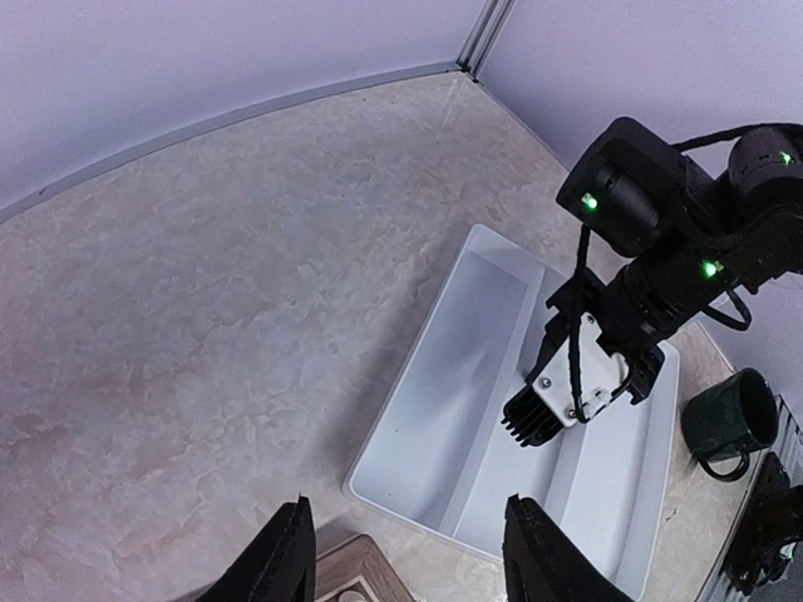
**Question:** I need to know whether the dark mug at column 729, row 423 is less than 22 inches from the hand's fingertips. True or false?
**Answer:** true

**Question:** The gripper needs to line up with the white tray at column 439, row 464; what side-to-side move does that take? No need to be exact. Write numbers in words.
**Answer:** right one inch

**Question:** Is the white tray at column 439, row 464 beyond where the jaws end up after a 3 inches advance along their pointing direction? True or false?
**Answer:** true

